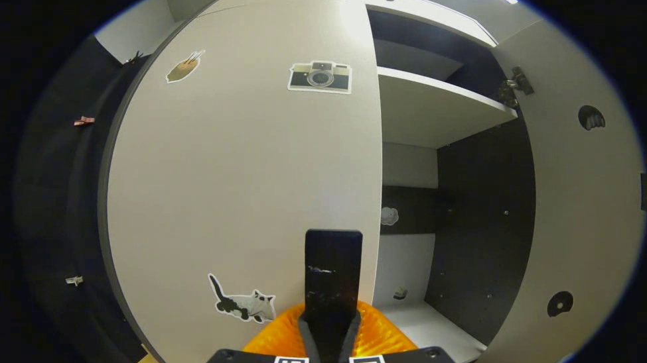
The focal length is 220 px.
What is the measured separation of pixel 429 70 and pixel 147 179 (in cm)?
50.9

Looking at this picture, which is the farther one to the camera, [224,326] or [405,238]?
[405,238]

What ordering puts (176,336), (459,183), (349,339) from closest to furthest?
(349,339) → (176,336) → (459,183)

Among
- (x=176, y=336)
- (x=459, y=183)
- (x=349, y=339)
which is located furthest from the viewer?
(x=459, y=183)

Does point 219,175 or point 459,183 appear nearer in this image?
point 219,175

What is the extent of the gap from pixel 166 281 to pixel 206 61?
0.232m

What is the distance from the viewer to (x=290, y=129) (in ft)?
0.483

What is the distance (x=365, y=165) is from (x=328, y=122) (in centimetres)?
4.4

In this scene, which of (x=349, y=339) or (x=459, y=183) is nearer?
(x=349, y=339)

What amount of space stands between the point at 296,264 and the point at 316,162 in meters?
0.081

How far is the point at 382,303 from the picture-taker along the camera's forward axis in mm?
399

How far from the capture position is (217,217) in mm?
135

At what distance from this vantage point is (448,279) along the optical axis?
0.347m

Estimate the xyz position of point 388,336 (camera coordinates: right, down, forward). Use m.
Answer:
(0.032, 0.084, 0.073)

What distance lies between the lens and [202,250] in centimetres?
13.1

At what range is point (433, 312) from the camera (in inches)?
13.64

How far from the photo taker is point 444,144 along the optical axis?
396 mm

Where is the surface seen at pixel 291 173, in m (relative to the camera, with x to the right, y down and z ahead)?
(-0.022, -0.007, 0.143)

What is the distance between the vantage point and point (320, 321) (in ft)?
0.309

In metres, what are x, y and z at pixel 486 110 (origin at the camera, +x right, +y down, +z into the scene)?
(0.231, -0.125, 0.223)

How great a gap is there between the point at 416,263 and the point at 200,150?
18.51 inches

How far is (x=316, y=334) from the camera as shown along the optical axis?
0.303ft

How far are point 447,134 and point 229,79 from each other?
37.1 centimetres
